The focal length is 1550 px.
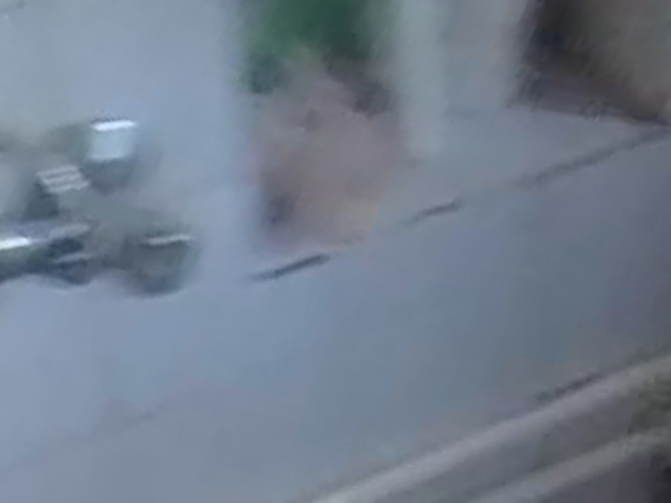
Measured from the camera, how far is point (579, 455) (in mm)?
1156

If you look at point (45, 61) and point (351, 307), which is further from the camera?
point (351, 307)

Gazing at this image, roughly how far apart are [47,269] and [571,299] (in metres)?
0.432

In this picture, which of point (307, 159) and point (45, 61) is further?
point (307, 159)

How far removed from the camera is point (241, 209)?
902 millimetres

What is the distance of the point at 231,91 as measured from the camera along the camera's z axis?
35.68 inches

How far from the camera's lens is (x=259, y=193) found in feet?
3.005

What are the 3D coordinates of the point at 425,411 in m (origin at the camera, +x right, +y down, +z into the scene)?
(0.061, 0.109, 1.075)

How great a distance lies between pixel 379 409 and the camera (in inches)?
41.59

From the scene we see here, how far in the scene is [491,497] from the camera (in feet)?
3.725

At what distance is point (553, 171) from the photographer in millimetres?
1011

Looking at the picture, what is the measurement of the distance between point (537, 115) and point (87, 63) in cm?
31.7

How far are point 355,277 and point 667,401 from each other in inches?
12.44

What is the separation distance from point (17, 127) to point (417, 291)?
0.303 meters

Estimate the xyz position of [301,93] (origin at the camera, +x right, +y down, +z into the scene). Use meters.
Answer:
(-0.020, -0.095, 0.932)

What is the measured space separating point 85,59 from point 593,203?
0.381 m

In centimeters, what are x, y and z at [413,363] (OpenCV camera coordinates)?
(5.2, 7.5, 105.0)

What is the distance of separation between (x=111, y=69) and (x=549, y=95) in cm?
31.1

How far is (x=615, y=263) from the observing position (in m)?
1.091

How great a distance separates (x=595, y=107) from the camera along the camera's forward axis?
1022 millimetres
